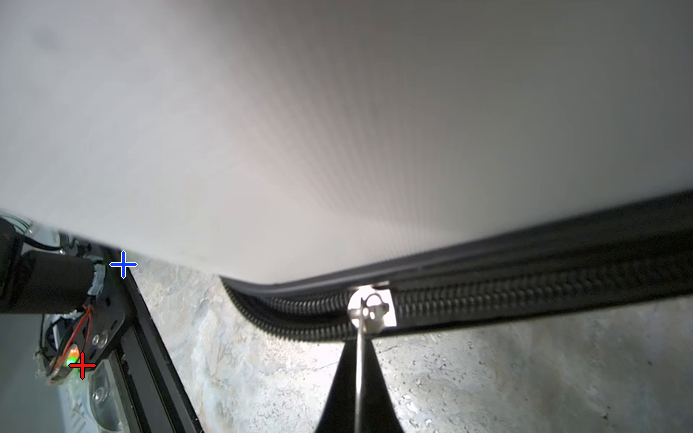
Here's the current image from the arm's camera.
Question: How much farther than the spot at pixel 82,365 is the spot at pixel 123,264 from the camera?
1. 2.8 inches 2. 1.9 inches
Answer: 2. 1.9 inches

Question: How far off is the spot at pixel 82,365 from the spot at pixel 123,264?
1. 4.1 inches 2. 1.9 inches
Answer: 1. 4.1 inches

